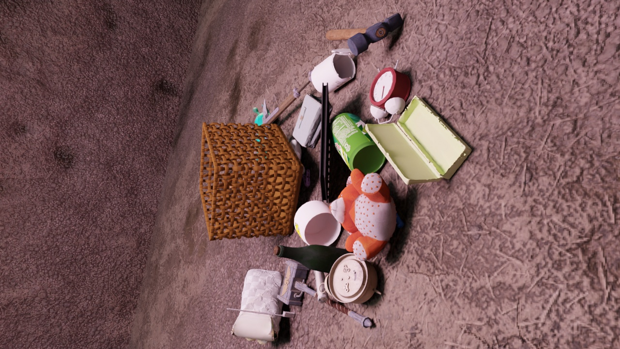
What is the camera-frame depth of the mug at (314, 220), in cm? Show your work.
Edge pixels: (293, 224), (340, 224)
True size across the view ~ 10.5 cm
Size in pixels = 340 - 293 = 47 px
Focal length ~ 440 px
Depth = focal length * true size / size in pixels = 440 * 10.5 / 47 = 98.3 cm
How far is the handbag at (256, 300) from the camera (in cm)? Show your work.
Edge pixels: (270, 270), (252, 340)
True size across the view ~ 18.0 cm
Size in pixels = sqrt((270 - 252)**2 + (340 - 270)**2) = 72 px
Depth = focal length * true size / size in pixels = 440 * 18.0 / 72 = 110.0 cm
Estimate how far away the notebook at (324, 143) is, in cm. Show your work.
Edge pixels: (326, 84), (323, 201)
True size across the view ~ 27.2 cm
Size in pixels = sqrt((326 - 323)**2 + (201 - 84)**2) = 117 px
Depth = focal length * true size / size in pixels = 440 * 27.2 / 117 = 102.3 cm
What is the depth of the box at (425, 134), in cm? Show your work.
Edge pixels: (402, 112), (450, 178)
True size across the view ~ 14.6 cm
Size in pixels = sqrt((450 - 402)**2 + (178 - 112)**2) = 82 px
Depth = focal length * true size / size in pixels = 440 * 14.6 / 82 = 78.3 cm
